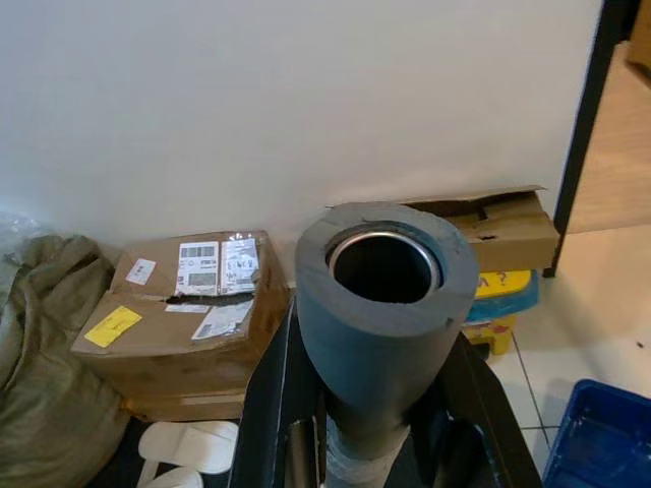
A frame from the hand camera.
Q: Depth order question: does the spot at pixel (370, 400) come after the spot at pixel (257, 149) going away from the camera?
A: No
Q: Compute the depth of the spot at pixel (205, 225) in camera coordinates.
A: Approximately 97.4 centimeters
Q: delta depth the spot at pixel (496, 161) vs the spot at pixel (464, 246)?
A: Approximately 75.7 centimeters
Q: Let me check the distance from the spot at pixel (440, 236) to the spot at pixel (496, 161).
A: Approximately 83.6 centimeters
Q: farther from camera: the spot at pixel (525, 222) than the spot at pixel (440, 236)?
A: Yes
